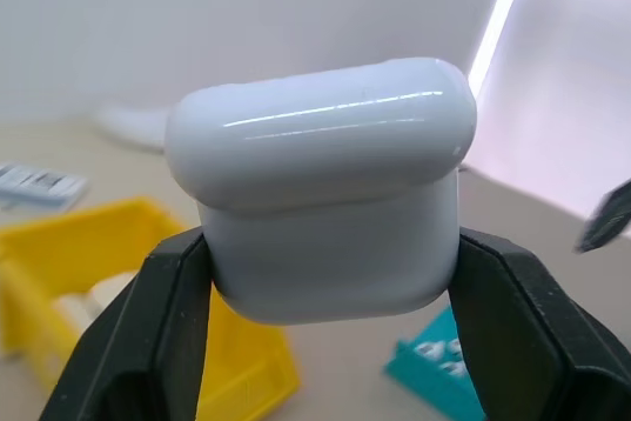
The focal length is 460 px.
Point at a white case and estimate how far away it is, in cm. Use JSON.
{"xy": [319, 187], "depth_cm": 7.7}
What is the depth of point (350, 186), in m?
0.077
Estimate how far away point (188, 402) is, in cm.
7.2
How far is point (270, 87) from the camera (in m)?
0.078
